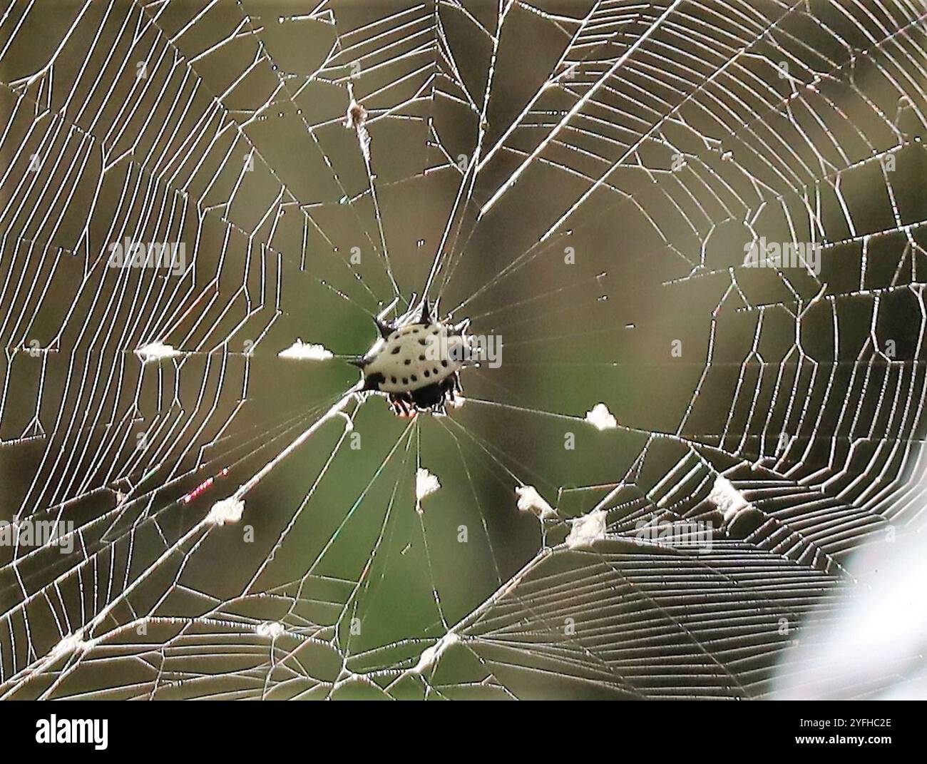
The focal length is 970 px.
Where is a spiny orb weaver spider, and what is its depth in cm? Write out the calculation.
Location: (416, 364)
Endpoints: (362, 389), (465, 336)
Span in the image = √((465 − 362)² + (389 − 336)²) = 116 px
True span ≈ 1.0 cm
Depth = focal length × true span ÷ span in the image = 970 × 1.0 ÷ 116 = 8.4 cm
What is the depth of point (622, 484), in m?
0.09
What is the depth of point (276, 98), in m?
0.09
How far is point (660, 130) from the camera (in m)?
0.09
